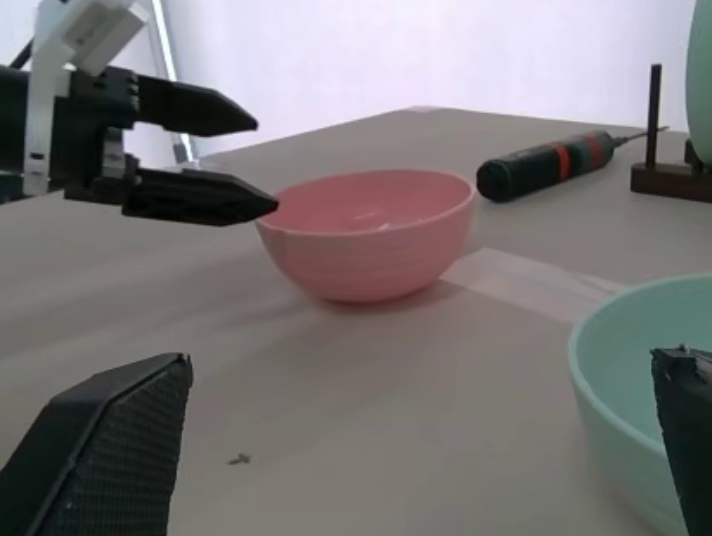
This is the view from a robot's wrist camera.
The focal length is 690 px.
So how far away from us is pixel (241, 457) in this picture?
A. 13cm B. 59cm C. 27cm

C

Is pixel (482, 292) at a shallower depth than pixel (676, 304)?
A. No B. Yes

A

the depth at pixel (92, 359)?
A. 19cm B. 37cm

B

